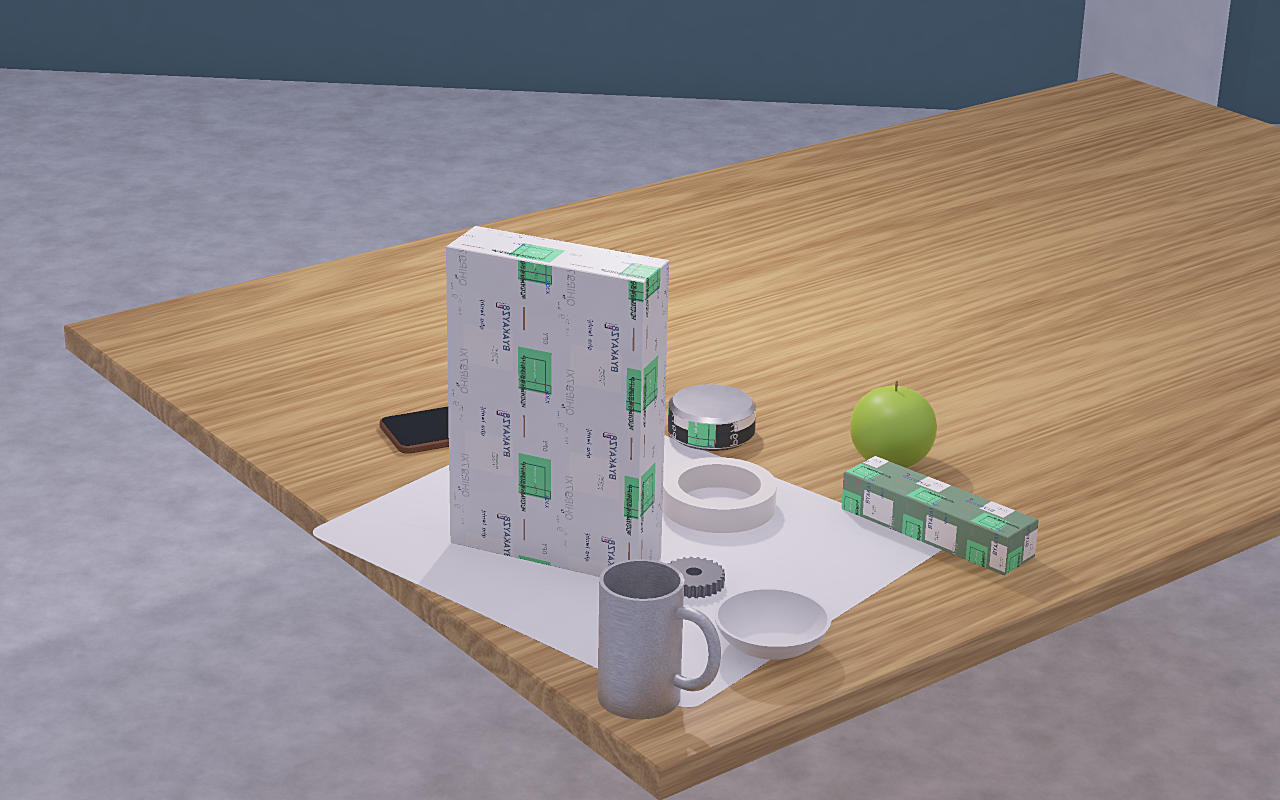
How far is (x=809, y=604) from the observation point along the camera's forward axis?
1.947 metres

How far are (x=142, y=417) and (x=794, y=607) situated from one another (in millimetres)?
1996

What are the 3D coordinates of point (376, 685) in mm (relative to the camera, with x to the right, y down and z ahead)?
(-338, 366, 3016)

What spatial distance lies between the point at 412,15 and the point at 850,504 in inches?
130.83

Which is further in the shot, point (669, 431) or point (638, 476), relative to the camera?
point (669, 431)

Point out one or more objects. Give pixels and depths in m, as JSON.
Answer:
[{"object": "can", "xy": [711, 417], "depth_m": 2.241}]

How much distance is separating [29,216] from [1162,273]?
100.39 inches

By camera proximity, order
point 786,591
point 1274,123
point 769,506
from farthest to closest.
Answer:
1. point 1274,123
2. point 769,506
3. point 786,591

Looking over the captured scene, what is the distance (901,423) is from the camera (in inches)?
85.99

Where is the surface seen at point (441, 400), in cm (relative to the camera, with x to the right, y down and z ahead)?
(-19.8, 0.1, 234.7)

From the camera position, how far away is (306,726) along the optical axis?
2927 mm

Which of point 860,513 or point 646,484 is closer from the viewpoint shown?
point 646,484

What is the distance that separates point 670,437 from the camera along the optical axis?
7.483 ft

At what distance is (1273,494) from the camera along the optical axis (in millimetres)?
2197

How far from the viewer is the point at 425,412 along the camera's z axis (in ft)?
7.547

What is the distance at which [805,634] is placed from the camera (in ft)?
6.346

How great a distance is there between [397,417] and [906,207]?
854 mm

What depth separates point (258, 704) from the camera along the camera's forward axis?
297.0 cm
